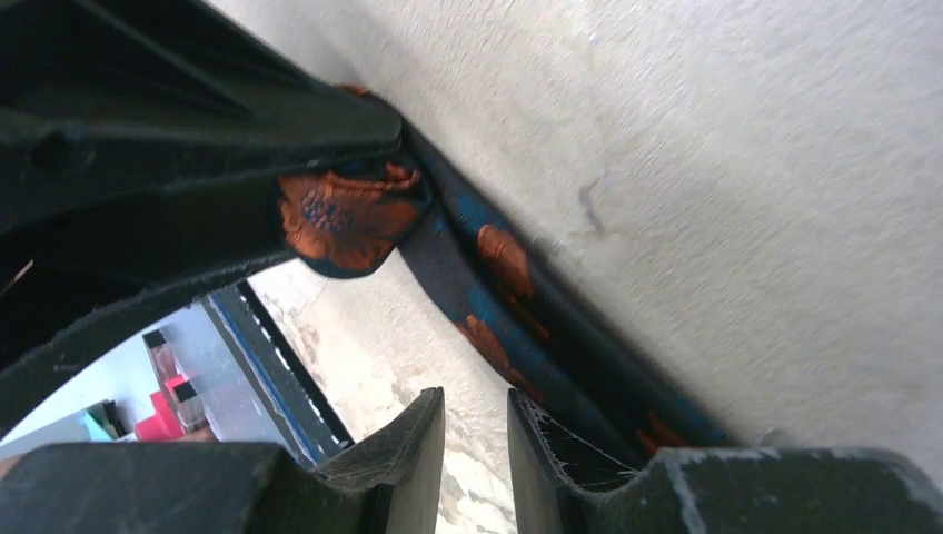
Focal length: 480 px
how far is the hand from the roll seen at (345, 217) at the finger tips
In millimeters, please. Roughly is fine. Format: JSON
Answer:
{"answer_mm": 63}
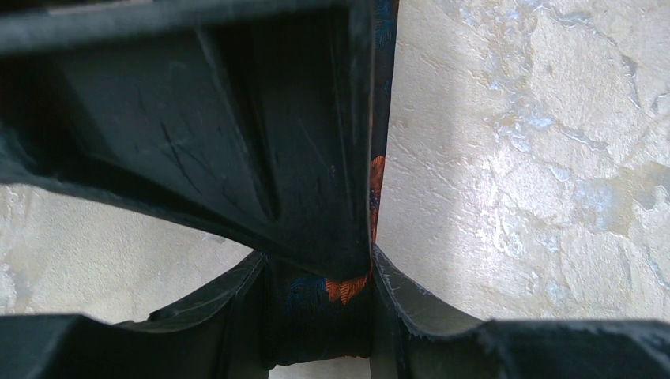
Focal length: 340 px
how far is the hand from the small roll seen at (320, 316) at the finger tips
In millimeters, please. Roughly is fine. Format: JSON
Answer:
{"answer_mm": 39}
